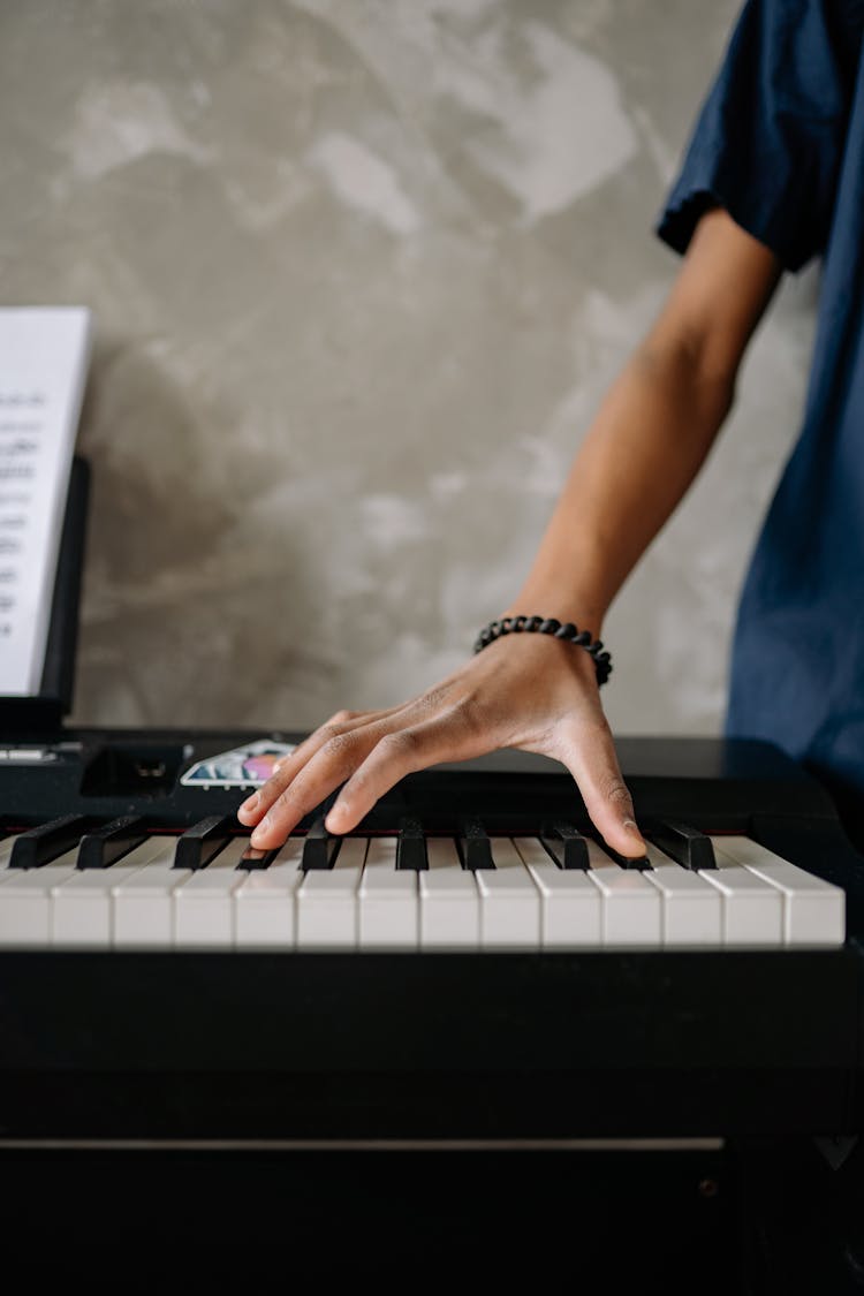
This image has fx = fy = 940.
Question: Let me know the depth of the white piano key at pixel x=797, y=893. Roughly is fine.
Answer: 12 inches

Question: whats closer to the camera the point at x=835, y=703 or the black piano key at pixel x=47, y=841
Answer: the black piano key at pixel x=47, y=841

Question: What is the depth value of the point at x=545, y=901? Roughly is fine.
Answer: 12 inches

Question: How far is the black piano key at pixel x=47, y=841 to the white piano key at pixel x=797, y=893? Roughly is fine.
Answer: 11 inches

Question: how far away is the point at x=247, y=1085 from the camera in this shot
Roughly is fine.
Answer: 12 inches

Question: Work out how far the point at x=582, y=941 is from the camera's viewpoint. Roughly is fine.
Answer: 12 inches

